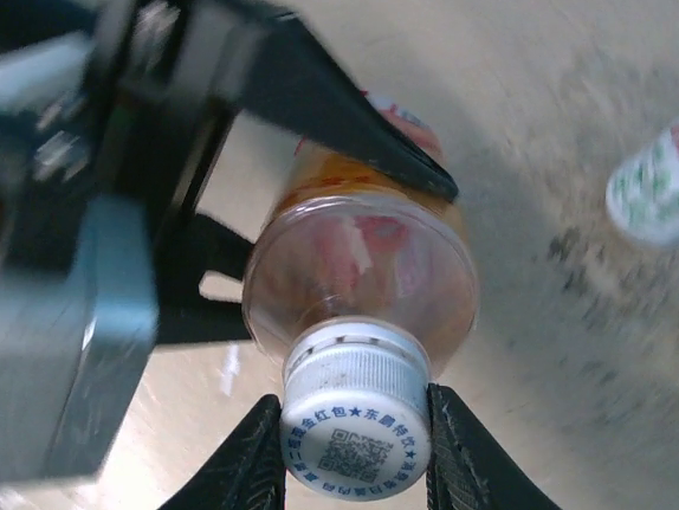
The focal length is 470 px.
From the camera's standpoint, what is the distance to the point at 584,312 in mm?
312

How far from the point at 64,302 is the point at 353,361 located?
0.048 m

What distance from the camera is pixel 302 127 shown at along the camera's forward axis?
114mm

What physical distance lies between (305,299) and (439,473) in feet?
0.167

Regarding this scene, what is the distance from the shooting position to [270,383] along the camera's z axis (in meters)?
0.292

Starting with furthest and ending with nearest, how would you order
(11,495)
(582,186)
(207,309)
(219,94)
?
(582,186) → (11,495) → (207,309) → (219,94)

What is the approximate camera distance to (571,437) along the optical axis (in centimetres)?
28.9

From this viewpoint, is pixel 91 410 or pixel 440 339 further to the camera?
pixel 440 339

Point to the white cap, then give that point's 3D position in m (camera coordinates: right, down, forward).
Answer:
[353, 447], at (0.002, 0.034, 0.082)

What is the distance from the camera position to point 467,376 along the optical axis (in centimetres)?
29.8

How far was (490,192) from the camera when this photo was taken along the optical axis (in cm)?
33.6

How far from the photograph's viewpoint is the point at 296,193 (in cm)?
12.4

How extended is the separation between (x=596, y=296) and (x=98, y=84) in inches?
12.65

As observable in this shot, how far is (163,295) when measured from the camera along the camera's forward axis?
14.0 centimetres

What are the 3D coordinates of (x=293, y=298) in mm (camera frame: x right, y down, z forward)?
(-11, 11, 117)

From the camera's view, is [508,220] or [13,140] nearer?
[13,140]

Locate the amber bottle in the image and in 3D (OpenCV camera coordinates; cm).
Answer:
(362,276), at (0.6, 0.5, 11.2)

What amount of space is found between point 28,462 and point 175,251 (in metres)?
0.089

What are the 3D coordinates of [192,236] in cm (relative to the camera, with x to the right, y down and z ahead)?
(-5.2, -0.7, 16.6)
